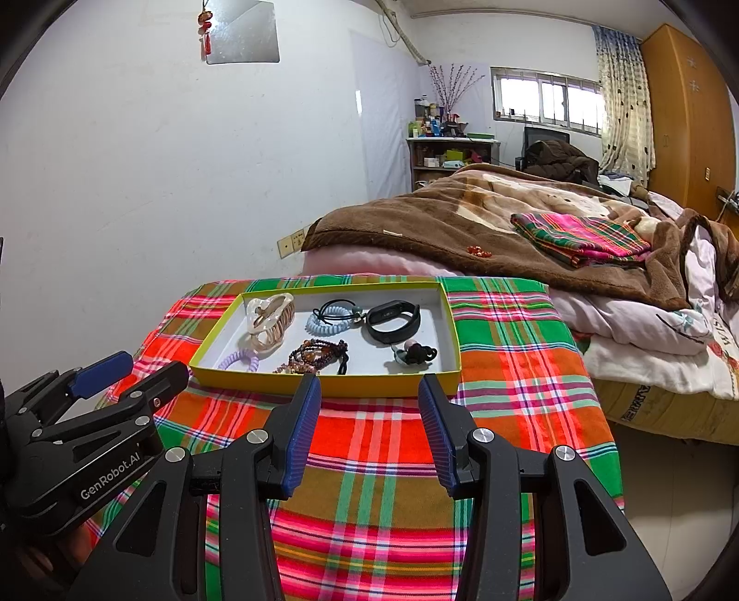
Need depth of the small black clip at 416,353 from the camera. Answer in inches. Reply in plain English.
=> The small black clip at 416,353 appears at a camera distance of 10.6 in.
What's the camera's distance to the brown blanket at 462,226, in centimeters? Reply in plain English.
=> Along the camera's viewing axis, the brown blanket at 462,226 is 63.5 cm out.
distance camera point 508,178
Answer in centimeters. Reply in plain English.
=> Point 508,178 sits 138.7 cm from the camera.
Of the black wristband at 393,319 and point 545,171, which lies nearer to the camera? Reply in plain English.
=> Depth-wise, of the black wristband at 393,319 and point 545,171, the nearer is the black wristband at 393,319.
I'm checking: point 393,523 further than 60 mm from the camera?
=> yes
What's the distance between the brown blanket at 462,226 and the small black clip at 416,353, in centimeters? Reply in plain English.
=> The straight-line distance between the brown blanket at 462,226 and the small black clip at 416,353 is 47.5 cm.
